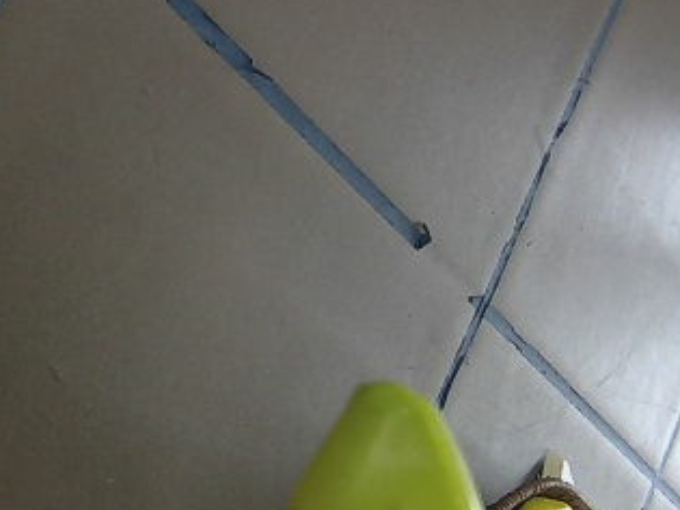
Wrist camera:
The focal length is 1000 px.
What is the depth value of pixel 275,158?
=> 49.2 cm
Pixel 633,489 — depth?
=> 92.7 cm
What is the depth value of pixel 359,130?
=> 53.8 cm
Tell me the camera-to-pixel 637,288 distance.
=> 84.9 cm
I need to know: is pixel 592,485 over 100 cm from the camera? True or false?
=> false
